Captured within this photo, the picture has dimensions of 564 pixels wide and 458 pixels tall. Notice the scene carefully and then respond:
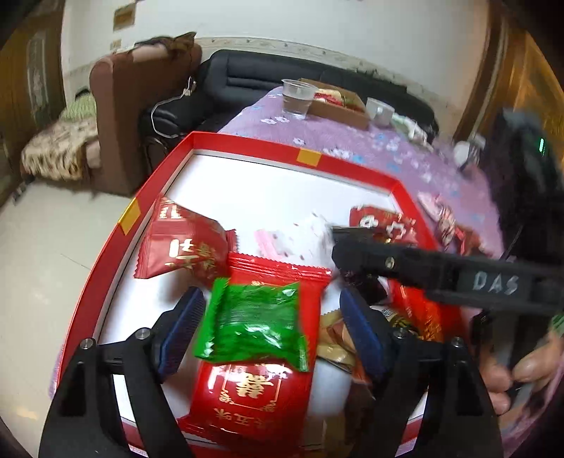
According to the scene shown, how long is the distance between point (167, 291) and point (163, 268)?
29 mm

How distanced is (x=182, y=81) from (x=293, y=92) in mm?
1267

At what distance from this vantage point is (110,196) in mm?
1177

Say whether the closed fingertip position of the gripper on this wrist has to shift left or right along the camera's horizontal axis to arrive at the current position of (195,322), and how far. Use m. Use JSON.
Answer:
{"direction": "left", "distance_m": 0.037}

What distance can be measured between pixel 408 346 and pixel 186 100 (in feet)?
4.742

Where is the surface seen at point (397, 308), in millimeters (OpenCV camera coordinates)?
(88, 54, 127)

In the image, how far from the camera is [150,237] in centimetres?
10.5

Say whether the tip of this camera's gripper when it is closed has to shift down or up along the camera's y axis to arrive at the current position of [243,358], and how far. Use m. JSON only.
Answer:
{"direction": "down", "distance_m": 0.019}

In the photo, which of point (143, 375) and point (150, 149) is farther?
point (150, 149)

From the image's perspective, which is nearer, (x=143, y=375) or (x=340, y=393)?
(x=143, y=375)

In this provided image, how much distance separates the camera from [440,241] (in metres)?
0.216

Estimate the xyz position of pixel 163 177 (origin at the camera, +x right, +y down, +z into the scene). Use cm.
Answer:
(-9.4, -4.7, 16.9)

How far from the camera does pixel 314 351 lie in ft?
0.311

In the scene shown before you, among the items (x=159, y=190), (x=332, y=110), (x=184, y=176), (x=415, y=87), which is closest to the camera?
(x=159, y=190)

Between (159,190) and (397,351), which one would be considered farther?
(159,190)

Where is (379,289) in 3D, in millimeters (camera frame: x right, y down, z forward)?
(73, 39, 130)

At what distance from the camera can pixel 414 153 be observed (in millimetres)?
410

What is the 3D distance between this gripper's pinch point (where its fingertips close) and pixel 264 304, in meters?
0.036

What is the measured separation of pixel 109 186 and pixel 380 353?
61.56 inches

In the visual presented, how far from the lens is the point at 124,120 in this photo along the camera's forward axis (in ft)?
2.820

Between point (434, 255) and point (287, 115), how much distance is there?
1.305 ft

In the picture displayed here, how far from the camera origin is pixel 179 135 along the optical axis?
1013mm

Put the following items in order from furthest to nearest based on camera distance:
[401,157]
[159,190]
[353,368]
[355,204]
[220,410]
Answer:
[401,157] → [355,204] → [159,190] → [353,368] → [220,410]

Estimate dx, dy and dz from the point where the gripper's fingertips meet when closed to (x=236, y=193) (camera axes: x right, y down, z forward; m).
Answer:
(-0.032, -0.069, 0.066)

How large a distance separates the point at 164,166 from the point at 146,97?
3.940 ft

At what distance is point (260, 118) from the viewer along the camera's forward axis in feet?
1.147

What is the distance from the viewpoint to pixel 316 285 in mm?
119
